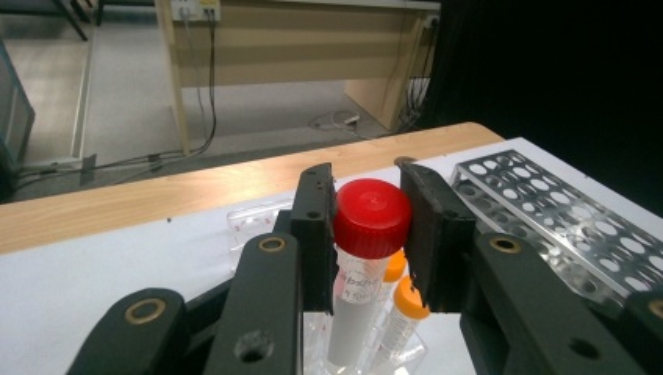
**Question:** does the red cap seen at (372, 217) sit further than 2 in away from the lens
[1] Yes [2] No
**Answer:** [1] Yes

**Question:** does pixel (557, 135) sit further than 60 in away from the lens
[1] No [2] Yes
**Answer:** [1] No

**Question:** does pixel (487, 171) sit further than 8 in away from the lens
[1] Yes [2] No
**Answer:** [1] Yes

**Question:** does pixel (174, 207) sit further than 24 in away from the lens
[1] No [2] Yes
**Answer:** [1] No

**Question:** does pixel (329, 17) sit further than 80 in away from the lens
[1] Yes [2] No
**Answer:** [2] No

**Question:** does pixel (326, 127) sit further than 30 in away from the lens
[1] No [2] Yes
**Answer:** [2] Yes

